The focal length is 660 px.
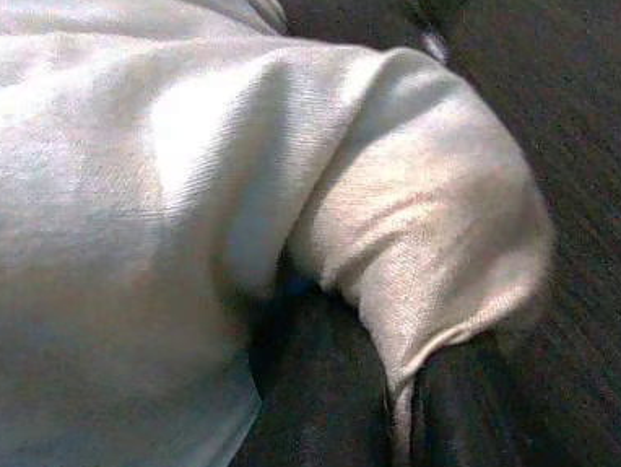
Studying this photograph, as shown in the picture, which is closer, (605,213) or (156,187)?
(156,187)

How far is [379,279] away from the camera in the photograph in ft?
0.249

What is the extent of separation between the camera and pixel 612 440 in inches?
7.56

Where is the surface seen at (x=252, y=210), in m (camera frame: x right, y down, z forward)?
(-0.007, -0.003, 0.080)

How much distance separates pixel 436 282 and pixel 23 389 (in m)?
0.045

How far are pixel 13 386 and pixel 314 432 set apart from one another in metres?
0.030

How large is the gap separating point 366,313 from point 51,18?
0.070 meters

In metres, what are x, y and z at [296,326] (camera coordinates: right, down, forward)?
(-0.002, 0.011, 0.077)

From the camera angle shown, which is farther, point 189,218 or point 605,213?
point 605,213

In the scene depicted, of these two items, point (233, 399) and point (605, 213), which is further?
point (605, 213)

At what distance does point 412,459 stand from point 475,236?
26 millimetres

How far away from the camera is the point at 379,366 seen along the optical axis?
0.241ft

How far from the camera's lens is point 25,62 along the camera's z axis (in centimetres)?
8.2

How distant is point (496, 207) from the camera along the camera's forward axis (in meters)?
0.080

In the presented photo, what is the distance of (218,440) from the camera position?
0.290ft

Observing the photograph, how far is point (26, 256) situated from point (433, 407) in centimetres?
4.2

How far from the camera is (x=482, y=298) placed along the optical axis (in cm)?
7.4

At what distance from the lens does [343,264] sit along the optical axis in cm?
7.8

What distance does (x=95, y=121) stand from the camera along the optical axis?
0.075 m

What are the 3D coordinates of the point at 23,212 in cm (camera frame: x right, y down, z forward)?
(-2.8, -0.2, 6.5)
